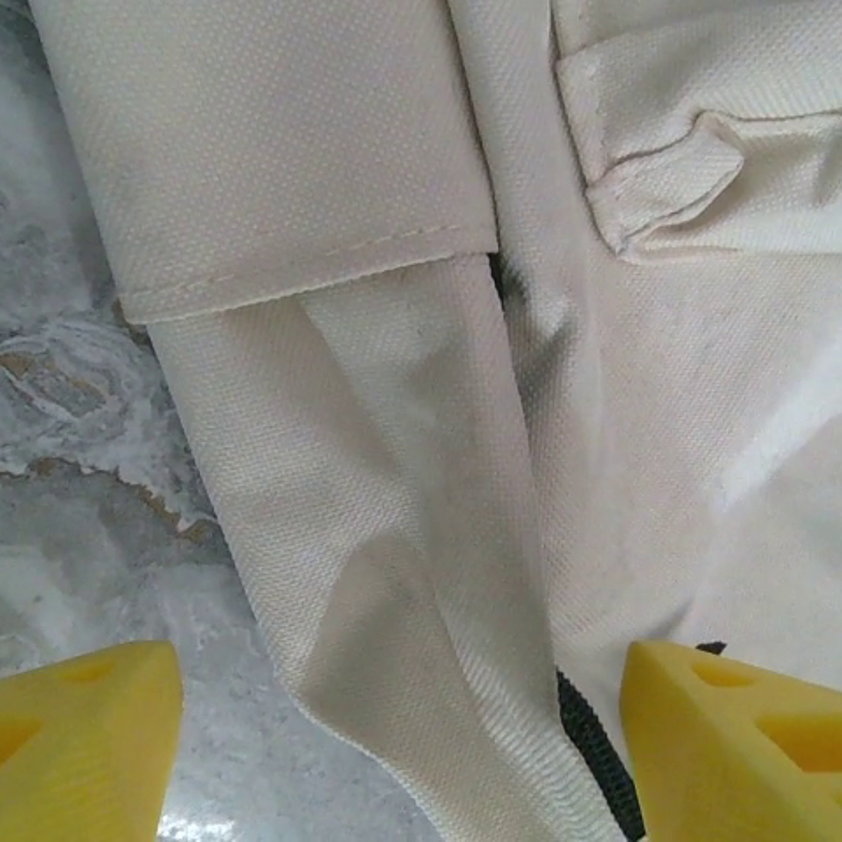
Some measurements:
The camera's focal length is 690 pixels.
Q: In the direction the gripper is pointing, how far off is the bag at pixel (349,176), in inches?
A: Projected onto the approach axis, the distance from the fingertips to the bag at pixel (349,176) comes to 1.2 in.
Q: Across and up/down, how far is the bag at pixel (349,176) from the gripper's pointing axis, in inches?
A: To center the bag at pixel (349,176) on the tool axis, the gripper moves 0.3 in left and 2.4 in up.
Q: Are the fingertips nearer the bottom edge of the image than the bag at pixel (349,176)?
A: Yes.
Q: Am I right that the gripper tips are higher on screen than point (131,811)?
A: Yes.
